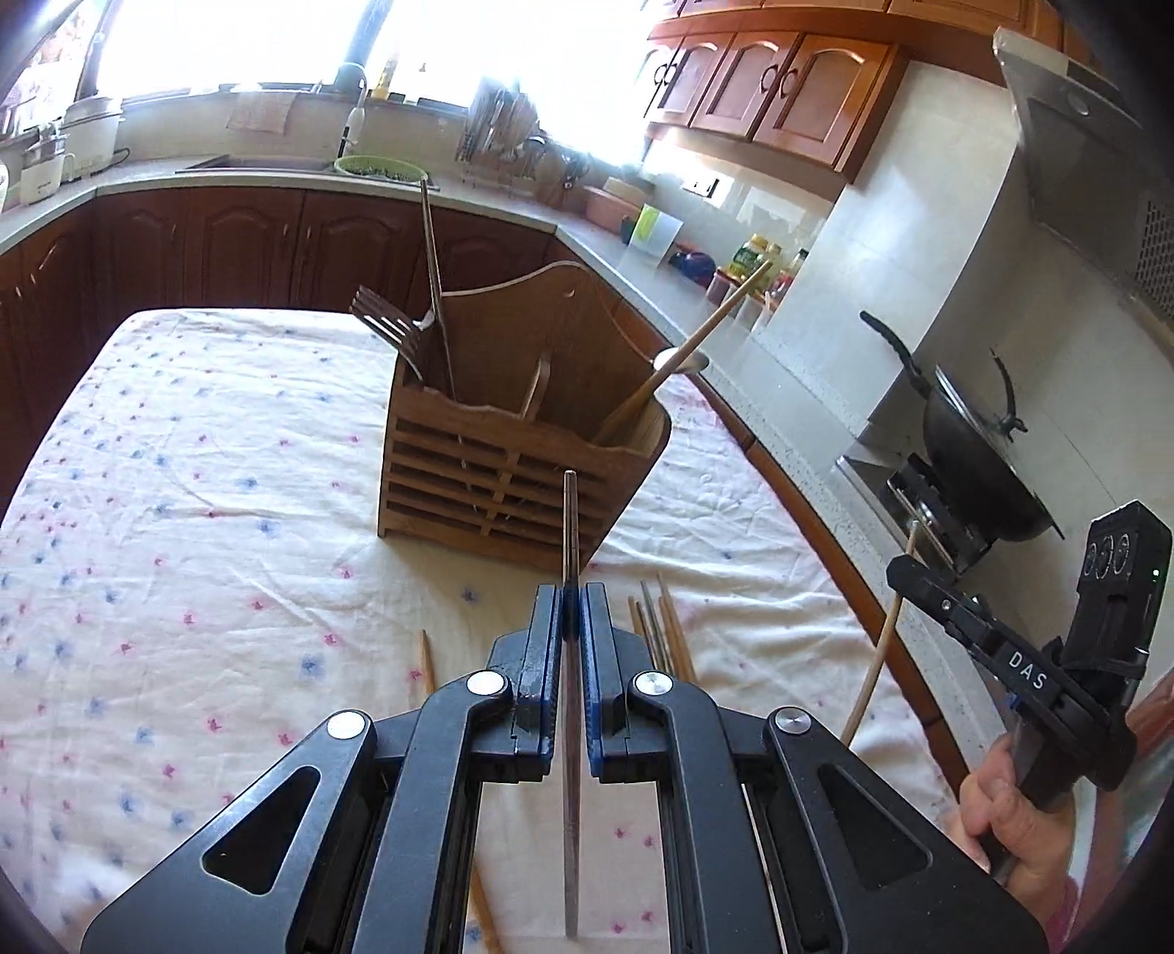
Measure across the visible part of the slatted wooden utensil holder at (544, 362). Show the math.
Physical span ≈ 14.4 cm
Opposite edges: (394, 381), (667, 439)
Apparent span = √((667 - 394)² + (439 - 381)²) = 279 px
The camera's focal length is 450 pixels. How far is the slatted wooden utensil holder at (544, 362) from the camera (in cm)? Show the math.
Depth = focal length · physical span / apparent span = 450 · 14.4 / 279 = 23.2 cm
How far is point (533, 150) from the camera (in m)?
1.231
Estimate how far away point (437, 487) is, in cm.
25.3
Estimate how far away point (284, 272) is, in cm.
96.5
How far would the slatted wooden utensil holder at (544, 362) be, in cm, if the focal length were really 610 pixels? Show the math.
Depth = focal length · physical span / apparent span = 610 · 14.4 / 279 = 31.5 cm
